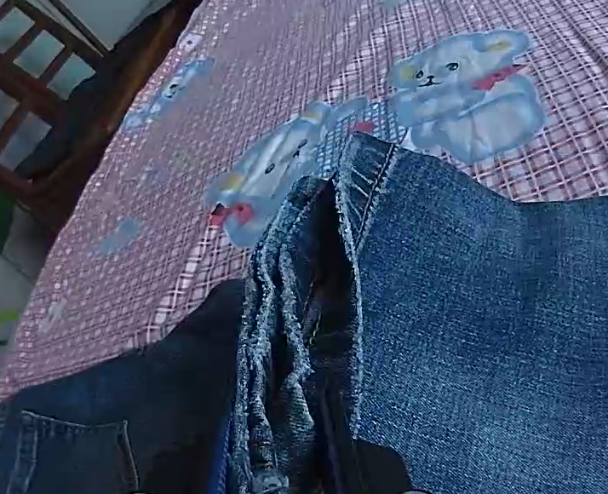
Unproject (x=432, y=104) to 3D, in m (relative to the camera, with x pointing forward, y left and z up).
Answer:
(0.368, -0.094, 0.105)

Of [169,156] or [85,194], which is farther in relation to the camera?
[85,194]

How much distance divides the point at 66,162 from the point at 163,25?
1.848 ft

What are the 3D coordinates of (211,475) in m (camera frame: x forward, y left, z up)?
(0.086, 0.016, -0.040)

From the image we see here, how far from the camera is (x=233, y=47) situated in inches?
28.93

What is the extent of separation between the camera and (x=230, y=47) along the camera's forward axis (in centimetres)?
74.7

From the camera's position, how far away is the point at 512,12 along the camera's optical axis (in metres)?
0.390

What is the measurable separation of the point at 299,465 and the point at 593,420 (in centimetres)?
13.1

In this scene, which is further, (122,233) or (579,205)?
(122,233)

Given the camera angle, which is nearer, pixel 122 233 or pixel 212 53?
pixel 122 233

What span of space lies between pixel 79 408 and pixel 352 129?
0.976 feet

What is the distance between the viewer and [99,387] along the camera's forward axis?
1.139 feet

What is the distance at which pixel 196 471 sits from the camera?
0.086 metres

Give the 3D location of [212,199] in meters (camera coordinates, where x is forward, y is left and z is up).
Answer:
(0.459, 0.080, 0.042)

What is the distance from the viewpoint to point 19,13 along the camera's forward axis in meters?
1.492

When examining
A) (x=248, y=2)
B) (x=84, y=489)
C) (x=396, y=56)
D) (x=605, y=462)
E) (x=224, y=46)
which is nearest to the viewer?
(x=605, y=462)

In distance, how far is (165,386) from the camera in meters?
0.312

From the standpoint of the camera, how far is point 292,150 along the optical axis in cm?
43.8

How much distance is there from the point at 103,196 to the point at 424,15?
1.455ft

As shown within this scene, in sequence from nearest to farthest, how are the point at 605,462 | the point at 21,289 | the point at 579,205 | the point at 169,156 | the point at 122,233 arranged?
the point at 605,462, the point at 579,205, the point at 122,233, the point at 169,156, the point at 21,289

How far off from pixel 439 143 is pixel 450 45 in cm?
12.5

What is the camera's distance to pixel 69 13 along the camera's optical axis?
6.340ft

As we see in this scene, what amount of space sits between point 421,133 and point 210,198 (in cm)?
20.1
